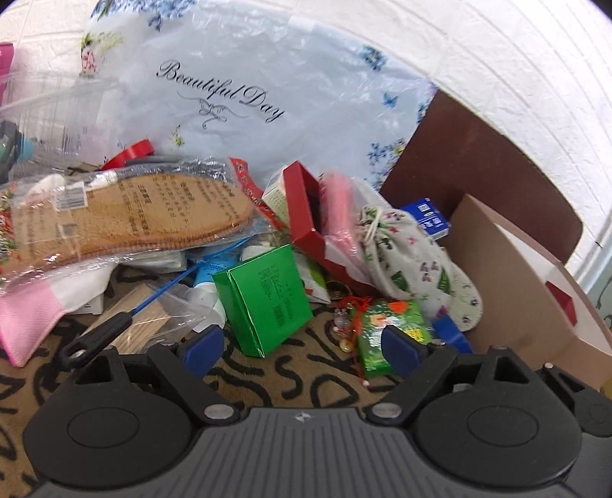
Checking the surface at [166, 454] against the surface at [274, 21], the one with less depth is the surface at [166, 454].
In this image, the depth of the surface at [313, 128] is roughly 31.8 centimetres.
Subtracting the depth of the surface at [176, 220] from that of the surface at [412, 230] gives 5.4 centimetres.
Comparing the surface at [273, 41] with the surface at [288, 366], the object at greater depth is the surface at [273, 41].
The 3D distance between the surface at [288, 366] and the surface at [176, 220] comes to 12.8 centimetres.
